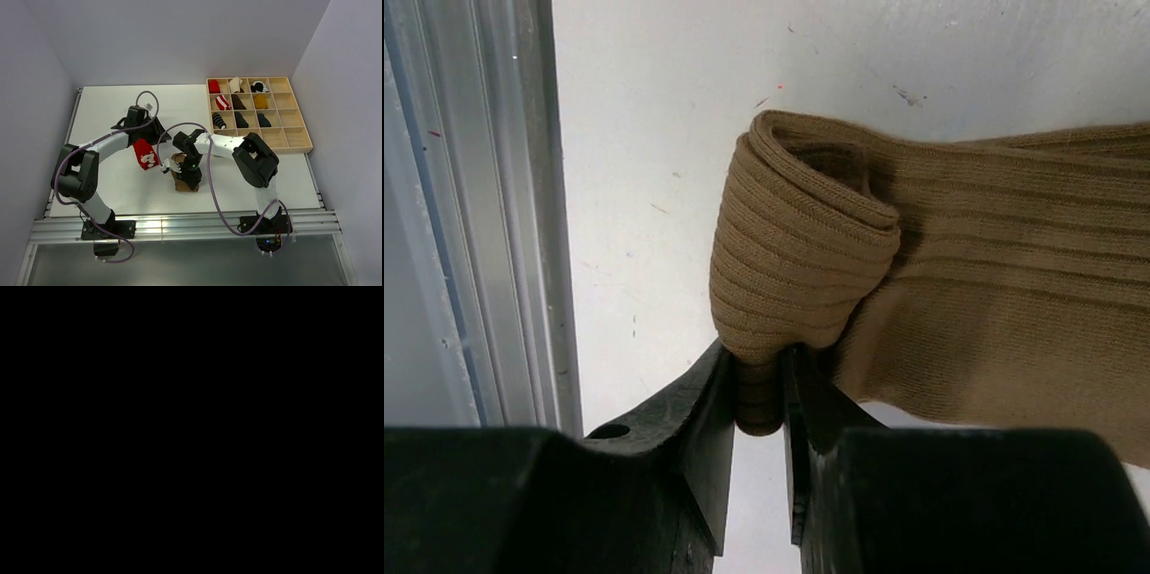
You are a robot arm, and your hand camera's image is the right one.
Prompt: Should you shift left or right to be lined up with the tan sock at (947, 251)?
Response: Aligning the TCP with the tan sock at (947, 251) requires a shift to the right.

